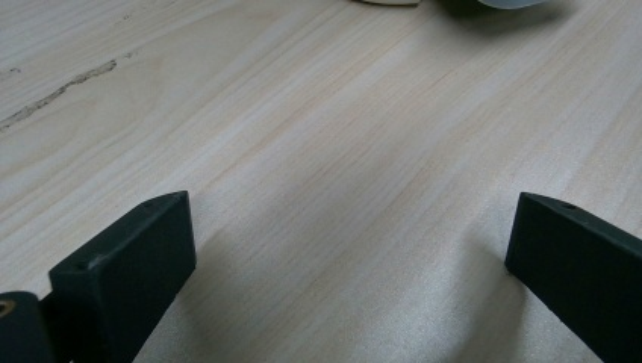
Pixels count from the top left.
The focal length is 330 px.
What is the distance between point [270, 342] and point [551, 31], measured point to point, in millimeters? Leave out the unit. 170
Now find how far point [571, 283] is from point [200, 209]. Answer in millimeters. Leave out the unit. 102
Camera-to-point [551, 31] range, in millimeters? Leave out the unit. 145
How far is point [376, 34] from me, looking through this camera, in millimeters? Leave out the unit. 144
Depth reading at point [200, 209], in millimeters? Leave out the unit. 108
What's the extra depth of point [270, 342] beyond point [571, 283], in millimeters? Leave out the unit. 21
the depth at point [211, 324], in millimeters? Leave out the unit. 93
